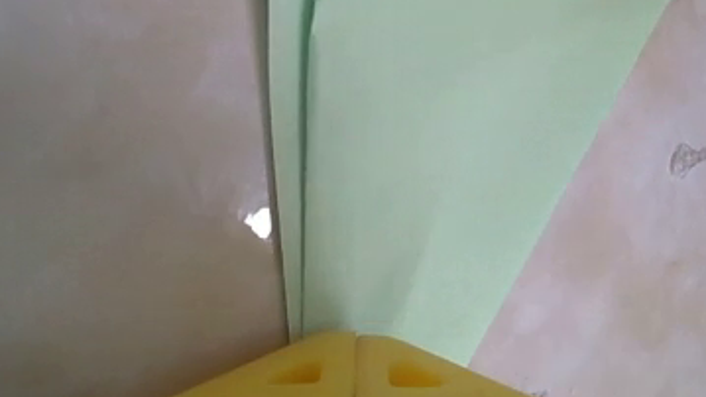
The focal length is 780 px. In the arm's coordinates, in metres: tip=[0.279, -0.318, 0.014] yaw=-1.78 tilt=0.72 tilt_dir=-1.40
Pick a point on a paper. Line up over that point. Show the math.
Paper: at (478, 10)
Spot straight below the gripper: (341, 367)
Gap right in the image ≈ 0.021 m
Gap up in the image ≈ 0.042 m
Image right, in the arm's axes = (cos(yaw), sin(yaw)) = (cos(-1.78), sin(-1.78)) = (-0.208, -0.978)
Image up, in the arm's axes = (-sin(yaw), cos(yaw)) = (0.978, -0.208)
Move = gap right × image right + gap up × image up = 0.021 × (-0.208, -0.978) + 0.042 × (0.978, -0.208) = (0.037, -0.029) m
New position = tip + move = (0.279, -0.318) + (0.037, -0.029) = (0.316, -0.347) m
Length of the move = √(0.037² + (-0.029)²) = 0.047 m
Already lined up (within 0.02 m)? 0.047 ≥ 0.02, so no
